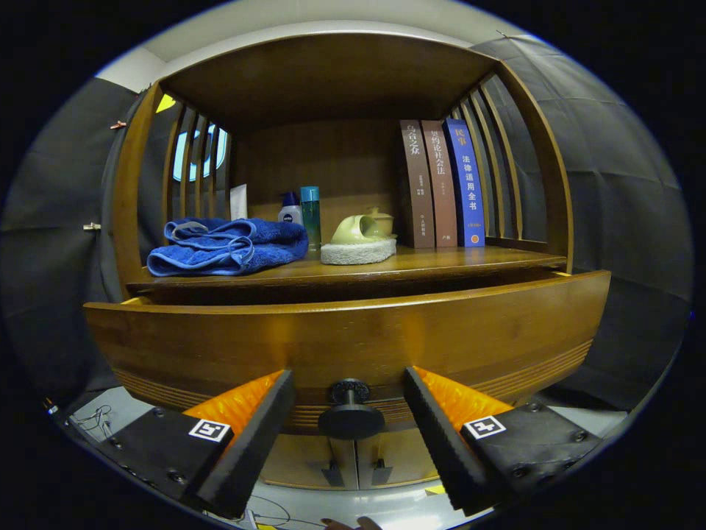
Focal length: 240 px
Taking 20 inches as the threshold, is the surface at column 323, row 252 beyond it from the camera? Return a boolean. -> False
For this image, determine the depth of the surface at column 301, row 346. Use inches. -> 5.3 inches
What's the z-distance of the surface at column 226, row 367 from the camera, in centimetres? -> 13.4 centimetres
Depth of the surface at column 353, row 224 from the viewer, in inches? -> 10.3 inches
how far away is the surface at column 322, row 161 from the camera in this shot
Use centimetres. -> 51.1 centimetres
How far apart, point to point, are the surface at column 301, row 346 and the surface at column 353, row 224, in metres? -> 0.169 metres
